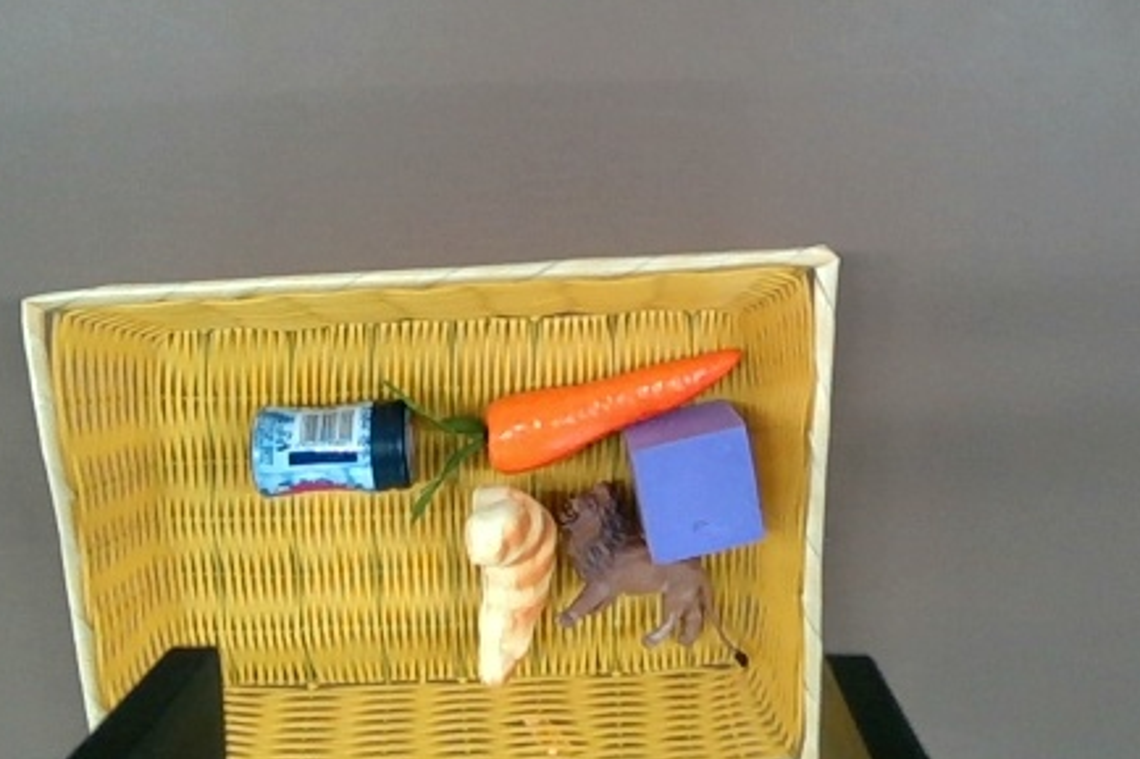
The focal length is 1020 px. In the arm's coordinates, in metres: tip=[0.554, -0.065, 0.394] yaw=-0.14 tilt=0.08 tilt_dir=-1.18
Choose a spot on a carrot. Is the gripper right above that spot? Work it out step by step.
Carrot: pixel (608, 411)
Spot straight below the gripper: (541, 297)
Offset right in the picture ≈ 0.033 m
Offset up in the picture ≈ -0.064 m
Picture right, in the arm's axes = (cos(yaw), sin(yaw)) = (cos(-0.14), sin(-0.14)) = (0.990, -0.140)
Picture up, in the arm's axes = (-sin(yaw), cos(yaw)) = (0.140, 0.990)
Move = offset right · picture right + offset up · picture up = 0.033 · (0.990, -0.140) + (-0.064) · (0.140, 0.990) = (0.024, -0.068) m
Target = tip + move = (0.554, -0.065) + (0.024, -0.068) = (0.578, -0.133) m
Length of the move = √(0.024² + (-0.068)²) = 0.072 m
Lined up (within 0.02 m)? 0.072 ≥ 0.02, so no
